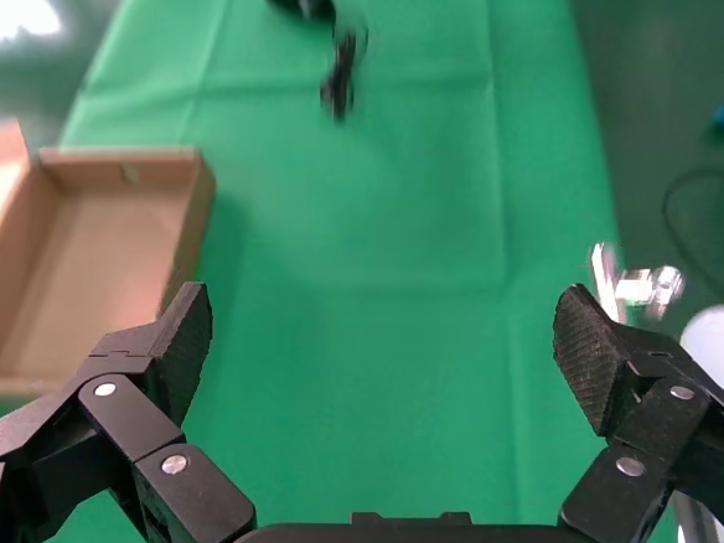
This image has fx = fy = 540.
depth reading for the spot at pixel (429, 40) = 62.1 centimetres
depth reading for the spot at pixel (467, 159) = 53.2 centimetres
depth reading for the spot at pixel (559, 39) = 60.2 centimetres
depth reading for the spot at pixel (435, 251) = 48.6 centimetres
